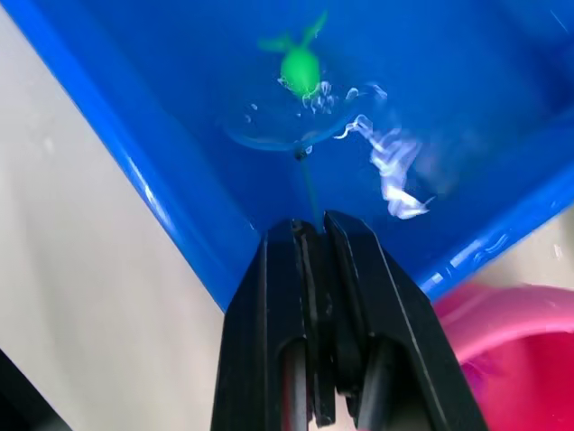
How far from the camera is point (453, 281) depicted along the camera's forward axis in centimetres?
10.7

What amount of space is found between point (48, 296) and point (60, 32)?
16.2 cm

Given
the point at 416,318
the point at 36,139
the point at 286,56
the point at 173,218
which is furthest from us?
the point at 36,139

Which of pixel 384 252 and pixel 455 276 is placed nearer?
pixel 384 252

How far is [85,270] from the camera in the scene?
204 millimetres

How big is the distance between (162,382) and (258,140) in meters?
0.148

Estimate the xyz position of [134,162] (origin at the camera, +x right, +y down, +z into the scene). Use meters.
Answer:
(-0.045, -0.016, 0.104)

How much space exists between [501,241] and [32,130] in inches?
9.61

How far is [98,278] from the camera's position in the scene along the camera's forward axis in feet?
0.665

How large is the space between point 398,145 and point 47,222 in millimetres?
200

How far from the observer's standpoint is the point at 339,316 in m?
0.063

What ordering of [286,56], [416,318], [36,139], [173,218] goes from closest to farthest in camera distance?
[416,318] < [173,218] < [286,56] < [36,139]

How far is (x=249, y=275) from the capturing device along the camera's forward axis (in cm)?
6.9

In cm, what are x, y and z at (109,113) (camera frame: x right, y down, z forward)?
(-5.3, -3.0, 10.4)

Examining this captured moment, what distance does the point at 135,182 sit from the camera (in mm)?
105

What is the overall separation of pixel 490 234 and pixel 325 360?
0.072 meters

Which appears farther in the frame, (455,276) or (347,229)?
(455,276)

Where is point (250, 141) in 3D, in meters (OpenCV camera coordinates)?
(-0.015, -0.030, 0.144)

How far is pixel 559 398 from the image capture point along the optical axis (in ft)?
0.547

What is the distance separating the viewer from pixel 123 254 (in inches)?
7.88

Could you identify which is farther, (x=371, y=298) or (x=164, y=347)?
(x=164, y=347)

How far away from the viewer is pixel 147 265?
198mm

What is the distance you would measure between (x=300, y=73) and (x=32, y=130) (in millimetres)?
167
